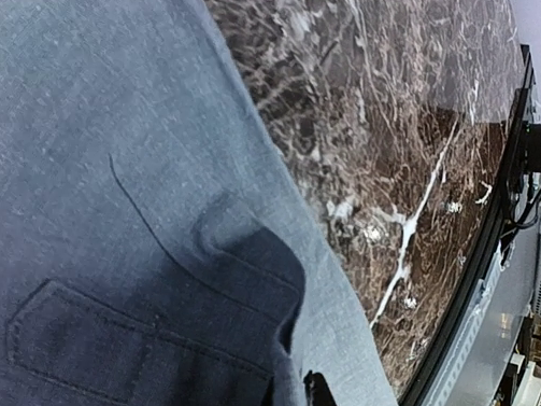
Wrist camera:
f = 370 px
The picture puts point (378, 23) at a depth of 165 mm.
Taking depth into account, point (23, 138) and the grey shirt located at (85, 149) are 16 mm apart.
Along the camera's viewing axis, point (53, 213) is 77 mm out.
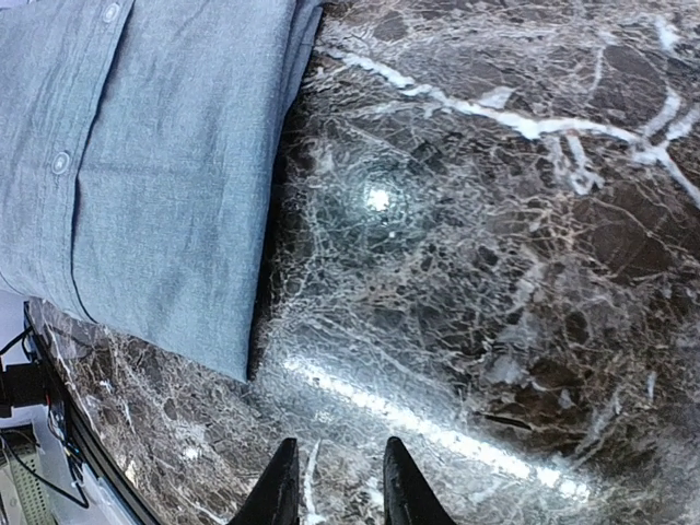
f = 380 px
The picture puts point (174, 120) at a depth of 154 mm.
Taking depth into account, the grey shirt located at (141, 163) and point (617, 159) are 196 mm apart.
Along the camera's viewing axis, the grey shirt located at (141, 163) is 158 mm out.
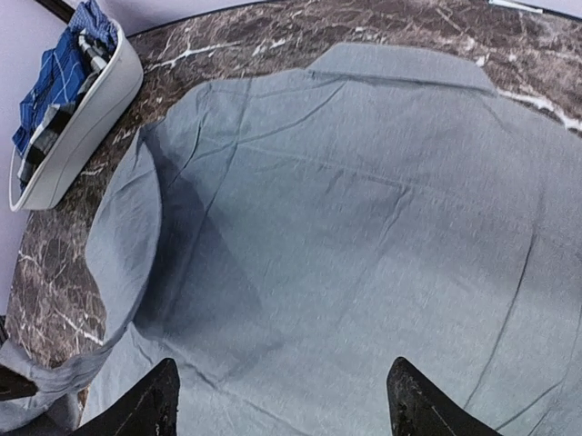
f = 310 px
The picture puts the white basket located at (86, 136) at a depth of 394 mm.
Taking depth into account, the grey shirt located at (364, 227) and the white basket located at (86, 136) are 413 mm apart.
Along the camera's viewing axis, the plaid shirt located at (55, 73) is 393 mm out.
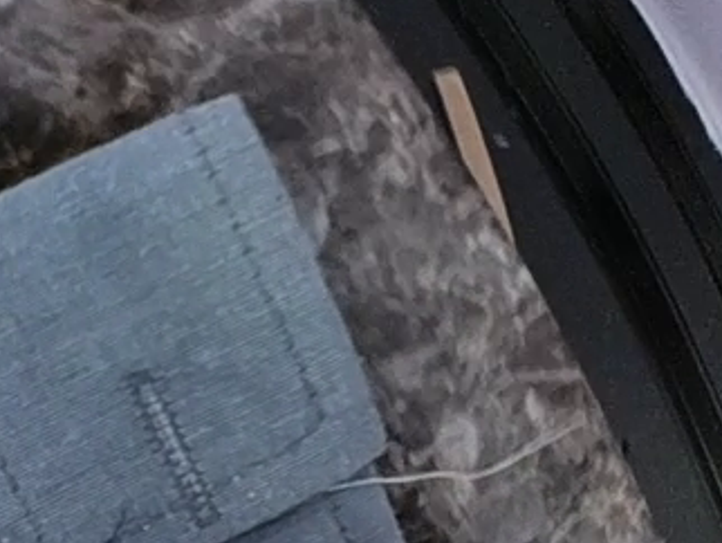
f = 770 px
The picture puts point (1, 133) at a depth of 89 mm.
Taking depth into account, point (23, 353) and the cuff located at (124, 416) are 14 mm apart.
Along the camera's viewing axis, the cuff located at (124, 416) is 83 mm out.
